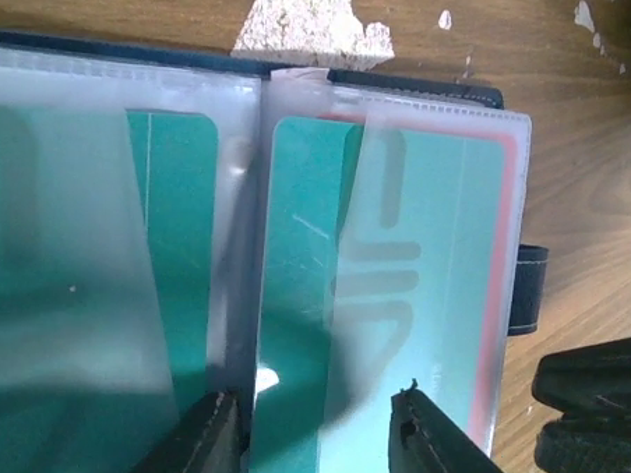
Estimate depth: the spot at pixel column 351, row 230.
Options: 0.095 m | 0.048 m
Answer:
0.095 m
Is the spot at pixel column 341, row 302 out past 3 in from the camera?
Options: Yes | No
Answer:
Yes
